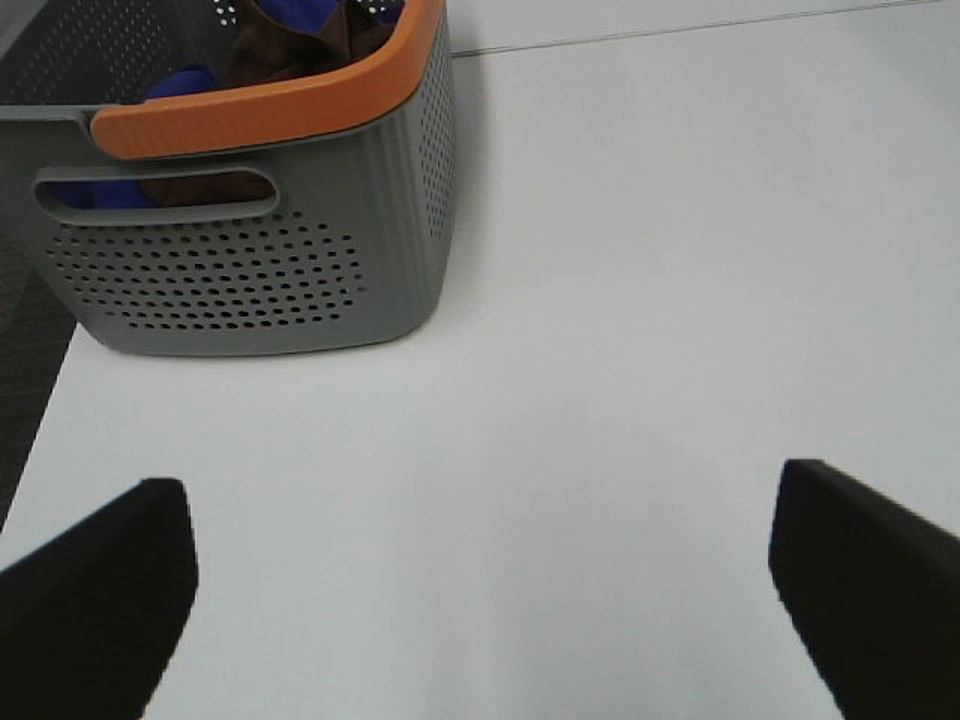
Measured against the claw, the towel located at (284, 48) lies left.
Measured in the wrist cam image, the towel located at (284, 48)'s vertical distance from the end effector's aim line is 7 centimetres up.
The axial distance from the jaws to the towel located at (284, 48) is 40 centimetres.
